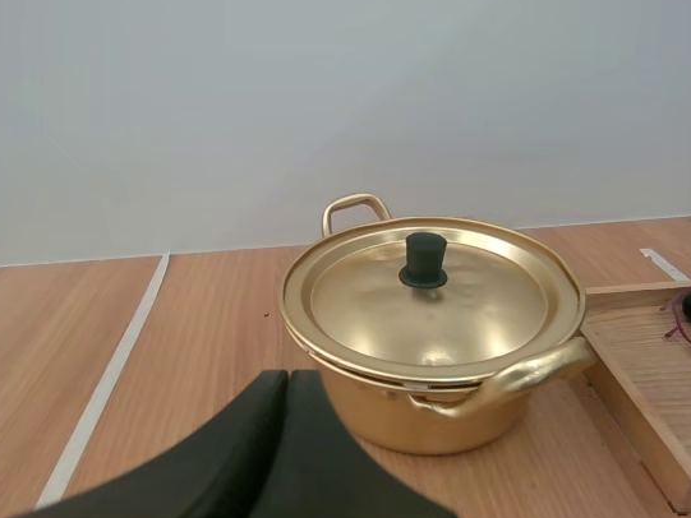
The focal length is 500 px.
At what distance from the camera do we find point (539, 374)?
19.7cm

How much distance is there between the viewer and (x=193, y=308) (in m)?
0.413

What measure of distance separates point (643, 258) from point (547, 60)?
0.193 m

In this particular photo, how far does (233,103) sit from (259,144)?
42 mm

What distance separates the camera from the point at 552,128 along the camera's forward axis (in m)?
0.455

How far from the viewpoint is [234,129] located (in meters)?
0.439

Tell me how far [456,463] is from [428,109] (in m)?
0.300

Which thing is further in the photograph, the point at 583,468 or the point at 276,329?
the point at 276,329

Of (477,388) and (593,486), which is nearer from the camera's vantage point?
(477,388)

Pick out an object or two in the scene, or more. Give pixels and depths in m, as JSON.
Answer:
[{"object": "lid", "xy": [431, 297], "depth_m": 0.267}, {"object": "gold pot", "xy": [437, 347], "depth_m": 0.236}, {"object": "black knob", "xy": [424, 260], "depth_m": 0.272}]

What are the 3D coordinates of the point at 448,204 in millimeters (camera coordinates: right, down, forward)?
(101, -53, 488)

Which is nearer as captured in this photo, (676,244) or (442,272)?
(442,272)

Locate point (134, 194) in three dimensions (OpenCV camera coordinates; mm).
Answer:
(-198, -61, 465)

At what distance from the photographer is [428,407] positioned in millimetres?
227

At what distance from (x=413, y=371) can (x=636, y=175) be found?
0.387 meters

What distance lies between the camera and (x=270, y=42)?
404mm

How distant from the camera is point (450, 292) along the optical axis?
0.889 ft

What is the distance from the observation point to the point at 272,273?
1.492 feet
